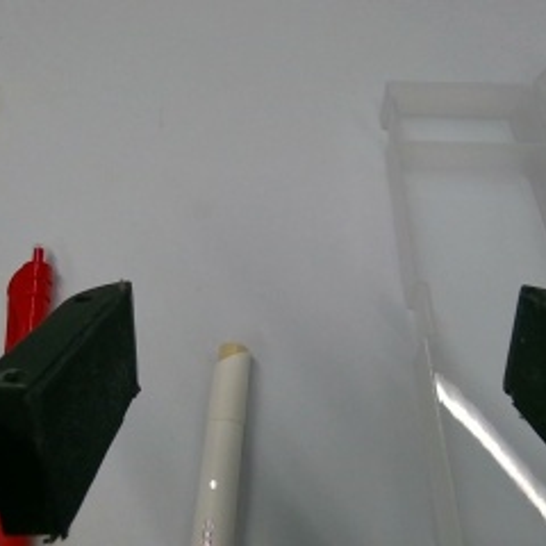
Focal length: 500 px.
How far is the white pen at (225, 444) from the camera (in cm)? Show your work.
Physical size ≈ 1.3 cm
Endpoints: (204, 442), (245, 447)
Apparent size = √((245 − 204)² + (447 − 442)²) = 41 px
Distance from the camera = focal length × physical size / apparent size = 500 × 1.3 / 41 = 15.9 cm
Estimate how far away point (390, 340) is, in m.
0.189
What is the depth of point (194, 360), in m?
0.184
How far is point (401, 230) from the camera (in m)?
0.214
